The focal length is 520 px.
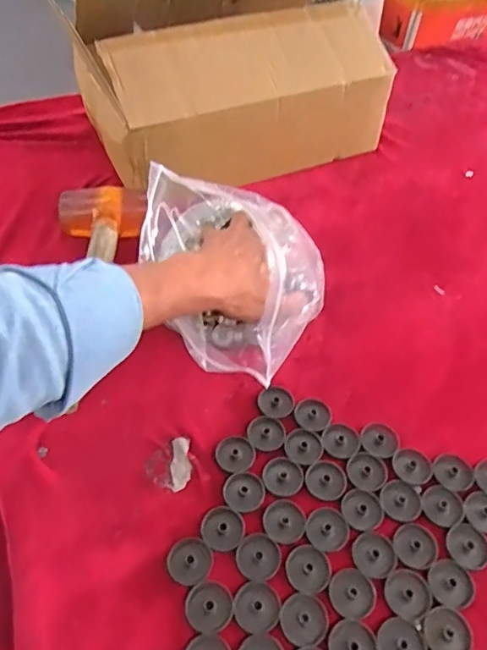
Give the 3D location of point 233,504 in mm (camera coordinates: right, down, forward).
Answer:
(-8, 145, 419)

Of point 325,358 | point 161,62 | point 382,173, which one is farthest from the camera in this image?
point 382,173

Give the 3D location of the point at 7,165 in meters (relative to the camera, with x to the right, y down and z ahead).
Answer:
(-0.324, -0.218, 0.714)

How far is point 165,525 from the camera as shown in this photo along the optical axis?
411 mm

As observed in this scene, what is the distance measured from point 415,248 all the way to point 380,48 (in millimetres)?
273

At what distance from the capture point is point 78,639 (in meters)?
0.362

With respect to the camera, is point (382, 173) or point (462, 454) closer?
point (462, 454)

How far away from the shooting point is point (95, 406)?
1.564 feet

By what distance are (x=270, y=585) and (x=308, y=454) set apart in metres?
0.109

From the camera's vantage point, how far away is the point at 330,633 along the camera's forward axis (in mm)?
363

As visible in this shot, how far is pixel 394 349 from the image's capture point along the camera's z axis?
53.9cm

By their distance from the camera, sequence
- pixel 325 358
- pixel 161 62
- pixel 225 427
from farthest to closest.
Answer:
pixel 161 62 > pixel 325 358 > pixel 225 427

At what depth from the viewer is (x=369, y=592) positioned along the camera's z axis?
381mm

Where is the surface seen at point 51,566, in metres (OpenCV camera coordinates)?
(-0.144, 0.180, 0.389)

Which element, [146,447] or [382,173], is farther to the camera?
[382,173]

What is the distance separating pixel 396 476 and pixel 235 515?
139 millimetres

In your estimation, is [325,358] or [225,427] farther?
[325,358]

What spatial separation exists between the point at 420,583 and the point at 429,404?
16.5 cm

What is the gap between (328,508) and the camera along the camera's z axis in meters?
0.421

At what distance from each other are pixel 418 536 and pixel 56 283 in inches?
13.05

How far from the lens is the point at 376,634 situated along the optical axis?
1.193 feet

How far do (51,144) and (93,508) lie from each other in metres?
0.554

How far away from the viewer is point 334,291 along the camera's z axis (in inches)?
22.56
